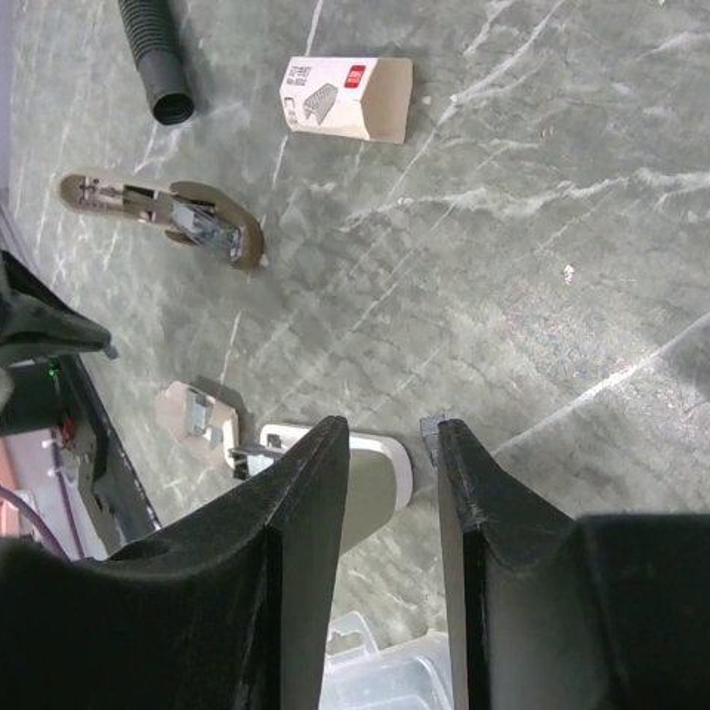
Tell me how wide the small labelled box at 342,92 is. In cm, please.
2.6
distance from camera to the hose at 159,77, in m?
0.336
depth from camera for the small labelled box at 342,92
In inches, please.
8.9
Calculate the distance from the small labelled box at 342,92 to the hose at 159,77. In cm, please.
16.4
